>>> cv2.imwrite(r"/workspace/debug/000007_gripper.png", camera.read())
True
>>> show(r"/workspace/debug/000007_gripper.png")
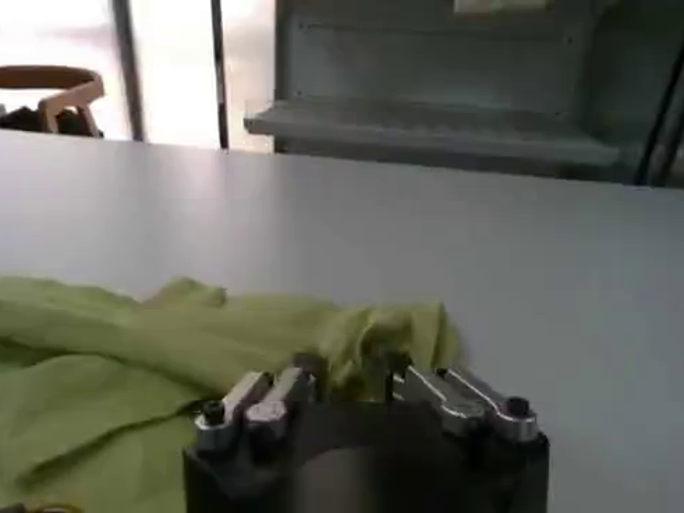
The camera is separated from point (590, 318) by 31.3cm.
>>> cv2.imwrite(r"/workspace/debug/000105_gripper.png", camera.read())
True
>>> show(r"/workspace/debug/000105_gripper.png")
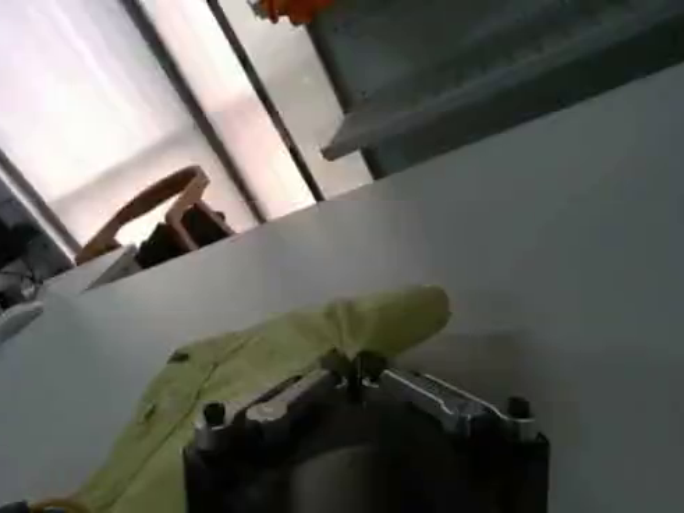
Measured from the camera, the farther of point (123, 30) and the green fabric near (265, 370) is point (123, 30).
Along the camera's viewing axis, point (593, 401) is 21.5cm out.
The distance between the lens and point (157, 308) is 62.1cm.
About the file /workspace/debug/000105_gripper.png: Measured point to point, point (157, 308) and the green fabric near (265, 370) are 38.1cm apart.
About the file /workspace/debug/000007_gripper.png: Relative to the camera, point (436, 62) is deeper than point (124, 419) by 119.7cm.
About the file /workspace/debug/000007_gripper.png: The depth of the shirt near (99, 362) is 24.1cm.
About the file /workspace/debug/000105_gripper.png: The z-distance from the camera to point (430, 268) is 37.9cm.
